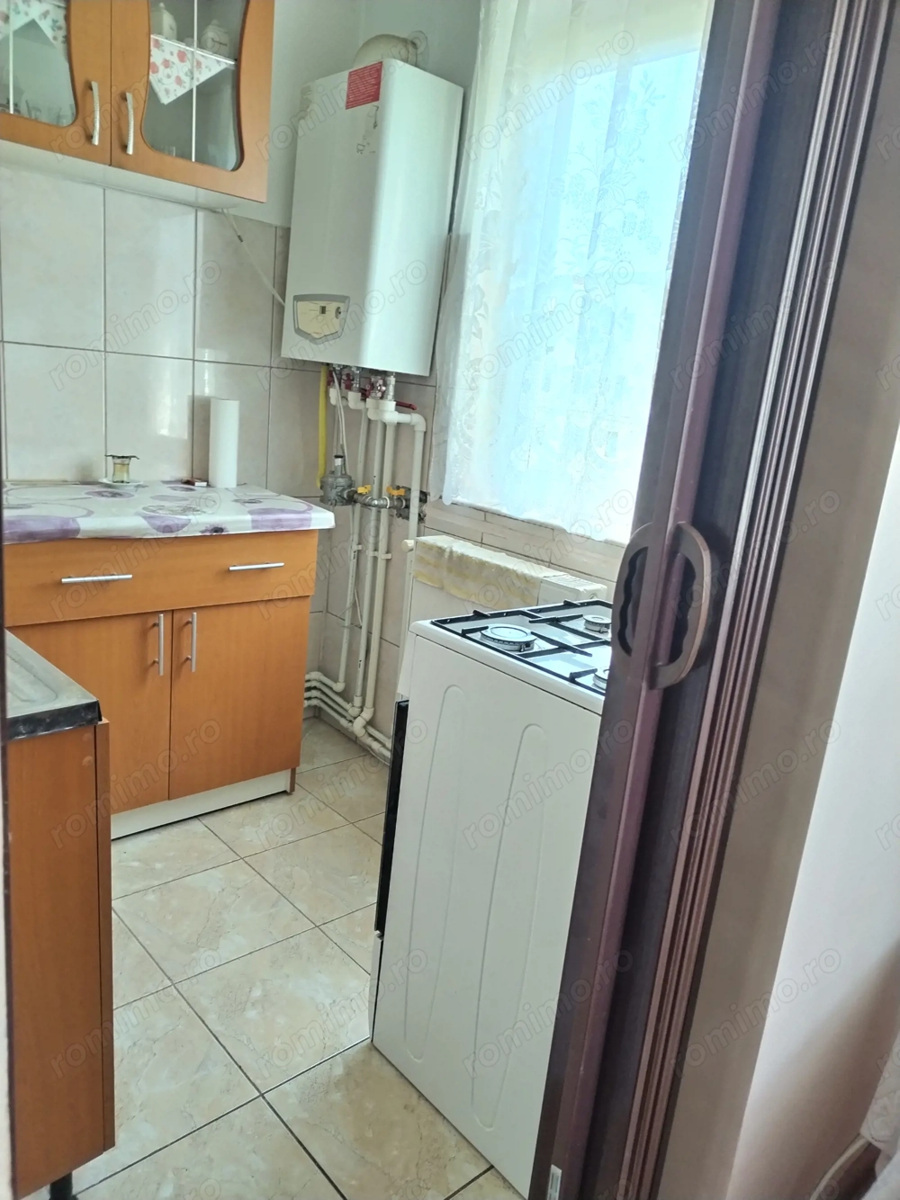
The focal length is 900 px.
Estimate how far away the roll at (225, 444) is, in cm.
262.7
